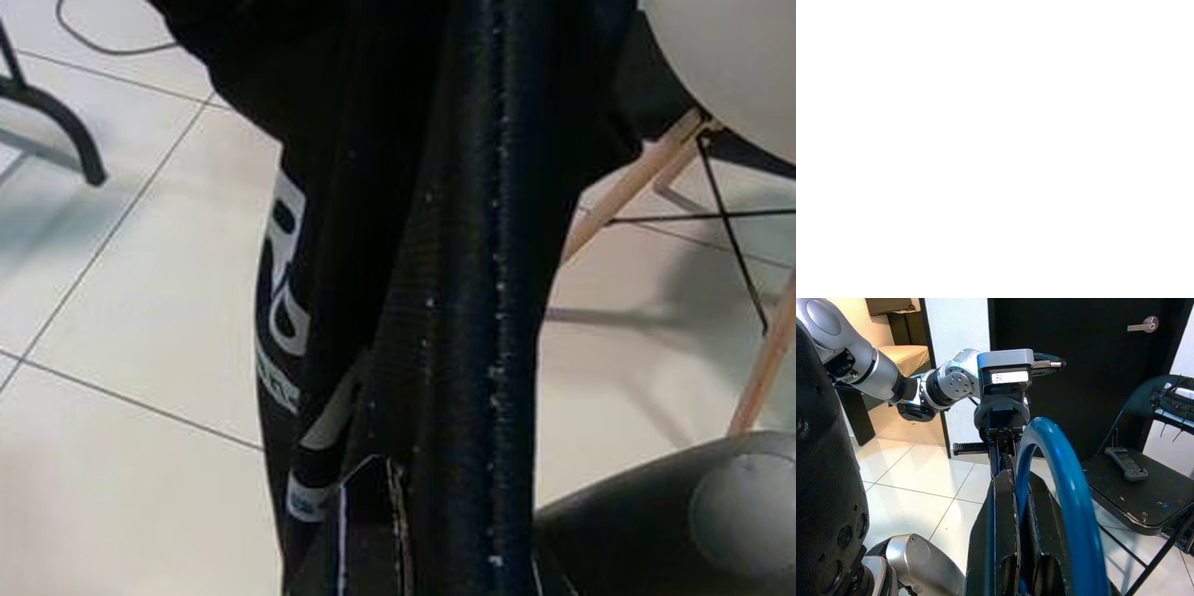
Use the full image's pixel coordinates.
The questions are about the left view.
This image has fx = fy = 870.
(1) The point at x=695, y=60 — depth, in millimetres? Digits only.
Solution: 857
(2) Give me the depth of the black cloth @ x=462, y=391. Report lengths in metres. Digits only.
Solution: 0.073
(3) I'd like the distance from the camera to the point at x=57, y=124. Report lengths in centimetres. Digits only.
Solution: 122.5
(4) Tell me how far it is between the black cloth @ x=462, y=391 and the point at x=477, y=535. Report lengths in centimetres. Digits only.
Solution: 1.2
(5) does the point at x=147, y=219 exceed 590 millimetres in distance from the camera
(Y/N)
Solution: Y
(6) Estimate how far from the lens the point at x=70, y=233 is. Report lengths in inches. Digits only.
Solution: 47.0
